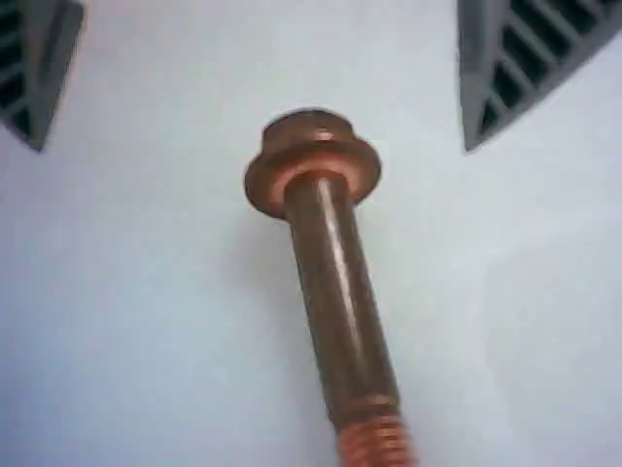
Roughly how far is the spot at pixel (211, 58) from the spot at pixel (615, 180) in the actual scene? 13.6 centimetres
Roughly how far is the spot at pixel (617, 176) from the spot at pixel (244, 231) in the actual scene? 12.9 centimetres
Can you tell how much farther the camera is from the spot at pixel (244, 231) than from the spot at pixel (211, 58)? 2.9 centimetres
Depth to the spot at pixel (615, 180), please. 14.1 centimetres
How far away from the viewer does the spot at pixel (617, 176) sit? 14.0 centimetres
